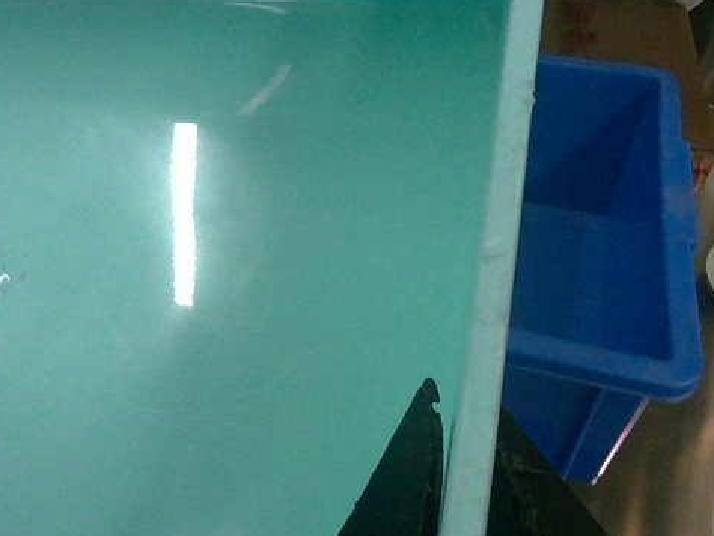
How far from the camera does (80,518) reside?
16.5 centimetres

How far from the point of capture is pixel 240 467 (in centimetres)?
15.9

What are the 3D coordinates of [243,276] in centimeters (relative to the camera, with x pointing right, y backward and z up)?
(-3.2, -17.5, -0.2)

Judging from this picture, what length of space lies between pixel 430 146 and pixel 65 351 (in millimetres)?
121

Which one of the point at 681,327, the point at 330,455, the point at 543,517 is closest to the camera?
the point at 543,517

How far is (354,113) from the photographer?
178 millimetres

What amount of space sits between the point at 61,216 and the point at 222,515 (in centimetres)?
10.5

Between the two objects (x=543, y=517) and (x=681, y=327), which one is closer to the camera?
(x=543, y=517)

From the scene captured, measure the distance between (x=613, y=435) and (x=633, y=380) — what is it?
82 mm

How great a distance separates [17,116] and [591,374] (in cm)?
29.1

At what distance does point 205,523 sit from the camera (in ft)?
0.513

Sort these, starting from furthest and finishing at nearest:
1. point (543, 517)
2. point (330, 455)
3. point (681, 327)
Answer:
point (681, 327)
point (330, 455)
point (543, 517)

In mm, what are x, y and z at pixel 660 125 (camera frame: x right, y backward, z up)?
(250, -481, 118)

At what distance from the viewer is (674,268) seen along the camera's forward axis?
14.28 inches

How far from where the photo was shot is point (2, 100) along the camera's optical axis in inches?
8.31

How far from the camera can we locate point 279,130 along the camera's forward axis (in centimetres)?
18.3

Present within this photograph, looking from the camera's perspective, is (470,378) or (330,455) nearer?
(470,378)

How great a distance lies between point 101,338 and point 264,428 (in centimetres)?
5.7

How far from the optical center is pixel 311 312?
16.7 centimetres

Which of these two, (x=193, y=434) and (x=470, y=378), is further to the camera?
(x=193, y=434)

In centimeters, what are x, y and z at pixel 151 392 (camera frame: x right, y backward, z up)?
(-5.7, -17.2, -3.4)

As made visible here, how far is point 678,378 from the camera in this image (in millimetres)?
310

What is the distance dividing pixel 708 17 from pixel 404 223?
46.56 inches
